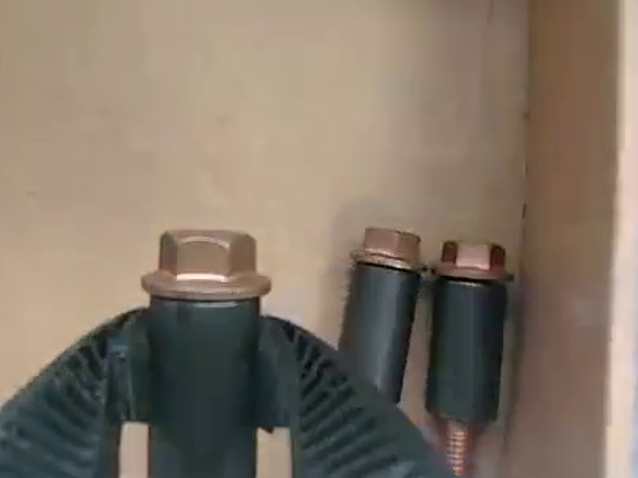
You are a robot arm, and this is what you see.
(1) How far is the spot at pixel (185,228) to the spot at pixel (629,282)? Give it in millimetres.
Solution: 113mm.
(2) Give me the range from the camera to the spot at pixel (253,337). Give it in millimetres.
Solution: 117mm.
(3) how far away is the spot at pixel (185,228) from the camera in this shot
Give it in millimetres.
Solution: 199mm.
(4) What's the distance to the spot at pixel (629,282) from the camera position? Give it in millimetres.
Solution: 135mm.
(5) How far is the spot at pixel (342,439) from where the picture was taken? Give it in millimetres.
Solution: 96mm.
